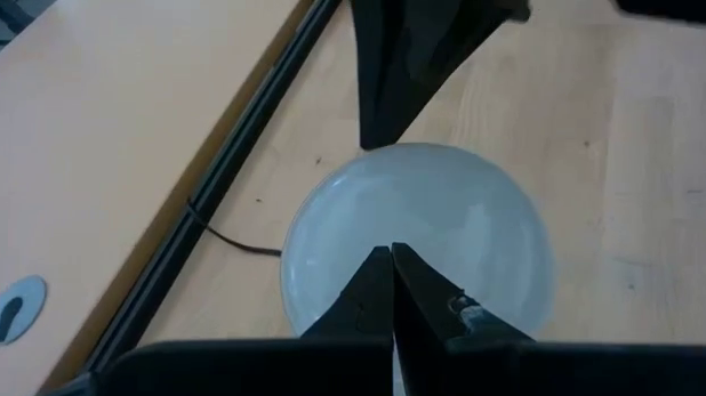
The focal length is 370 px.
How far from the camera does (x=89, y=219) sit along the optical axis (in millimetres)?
426

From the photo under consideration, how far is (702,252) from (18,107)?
2.870 ft

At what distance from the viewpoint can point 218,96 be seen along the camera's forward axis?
0.465 m

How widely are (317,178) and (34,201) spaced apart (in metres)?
0.385

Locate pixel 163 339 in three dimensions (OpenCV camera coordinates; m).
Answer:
(-0.167, 0.125, 0.325)

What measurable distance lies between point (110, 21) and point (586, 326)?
0.826 meters

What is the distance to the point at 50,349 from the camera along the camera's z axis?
34.9 centimetres

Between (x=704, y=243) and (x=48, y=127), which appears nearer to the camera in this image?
(x=704, y=243)

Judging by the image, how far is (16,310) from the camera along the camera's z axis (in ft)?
1.266

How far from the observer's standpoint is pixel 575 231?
27.4 cm

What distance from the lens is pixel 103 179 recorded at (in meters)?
0.453

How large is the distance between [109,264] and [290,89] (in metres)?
0.274

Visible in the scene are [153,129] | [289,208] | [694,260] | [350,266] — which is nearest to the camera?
[350,266]

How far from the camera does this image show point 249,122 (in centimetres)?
42.1

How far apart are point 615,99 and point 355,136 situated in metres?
0.235

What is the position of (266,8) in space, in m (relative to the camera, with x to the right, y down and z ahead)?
(-0.124, -0.273, 0.531)

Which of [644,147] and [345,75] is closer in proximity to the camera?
[644,147]

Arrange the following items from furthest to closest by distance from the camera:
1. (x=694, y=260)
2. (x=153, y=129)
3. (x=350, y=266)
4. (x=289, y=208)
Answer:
(x=153, y=129) > (x=289, y=208) > (x=694, y=260) > (x=350, y=266)

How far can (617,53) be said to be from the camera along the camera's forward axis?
33.9 cm

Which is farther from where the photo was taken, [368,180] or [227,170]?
[227,170]

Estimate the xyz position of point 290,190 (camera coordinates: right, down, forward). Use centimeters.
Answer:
(-6.2, -0.8, 36.8)

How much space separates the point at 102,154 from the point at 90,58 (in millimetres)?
245

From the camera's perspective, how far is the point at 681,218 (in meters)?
0.257
